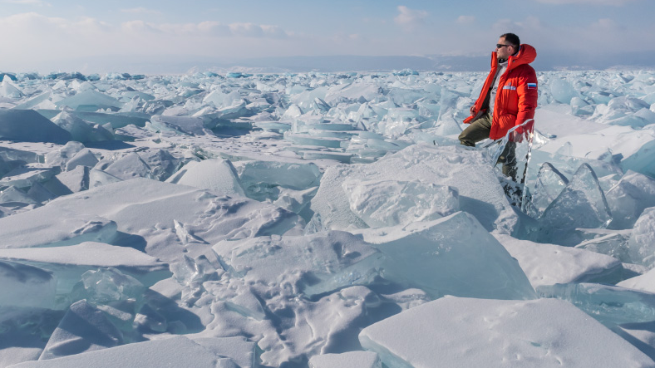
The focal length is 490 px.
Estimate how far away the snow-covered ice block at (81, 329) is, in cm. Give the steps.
Opposite edges: (39, 356), (123, 340)
Physical span ≈ 22.8 cm
Span in pixels = sqrt((123 - 39)^2 + (356 - 340)^2) = 86 px
Depth = focal length * physical span / span in pixels = 490 * 22.8 / 86 = 129.9 cm
